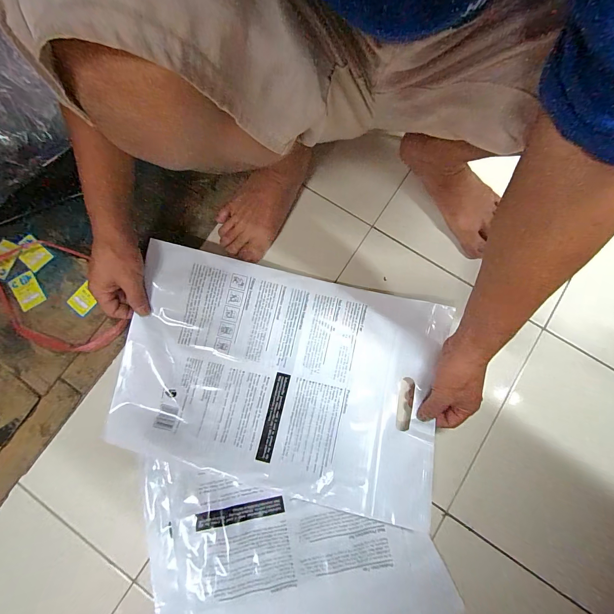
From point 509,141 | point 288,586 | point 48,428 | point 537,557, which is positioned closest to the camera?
point 509,141

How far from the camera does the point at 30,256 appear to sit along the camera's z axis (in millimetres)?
488

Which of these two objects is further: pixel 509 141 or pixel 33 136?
pixel 33 136

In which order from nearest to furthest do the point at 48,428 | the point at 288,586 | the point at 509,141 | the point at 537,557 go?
the point at 509,141 < the point at 288,586 < the point at 48,428 < the point at 537,557

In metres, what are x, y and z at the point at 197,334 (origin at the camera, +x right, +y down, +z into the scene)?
(-0.160, 0.040, 0.460)

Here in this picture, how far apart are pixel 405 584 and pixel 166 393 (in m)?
0.403

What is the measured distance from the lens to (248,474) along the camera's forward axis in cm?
43.4

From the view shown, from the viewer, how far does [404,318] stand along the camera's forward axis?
46.3cm

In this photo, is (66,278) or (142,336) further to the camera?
(66,278)

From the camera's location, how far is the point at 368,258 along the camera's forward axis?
0.502 metres

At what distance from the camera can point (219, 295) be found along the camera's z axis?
0.460 m

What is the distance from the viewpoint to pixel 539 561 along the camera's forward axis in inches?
19.91

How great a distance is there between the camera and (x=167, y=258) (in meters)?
0.443

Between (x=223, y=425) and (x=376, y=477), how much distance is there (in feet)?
0.720

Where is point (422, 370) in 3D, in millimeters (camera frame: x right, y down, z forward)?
(163, 90, 445)

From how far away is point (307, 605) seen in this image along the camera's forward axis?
41.5cm

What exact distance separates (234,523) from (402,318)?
0.367m

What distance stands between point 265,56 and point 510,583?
30.74 inches

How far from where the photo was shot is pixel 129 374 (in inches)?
17.37

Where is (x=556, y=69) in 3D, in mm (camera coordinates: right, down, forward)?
(173, -165, 218)

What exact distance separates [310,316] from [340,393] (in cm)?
12.1

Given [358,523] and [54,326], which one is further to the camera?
[54,326]

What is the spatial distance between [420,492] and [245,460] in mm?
232
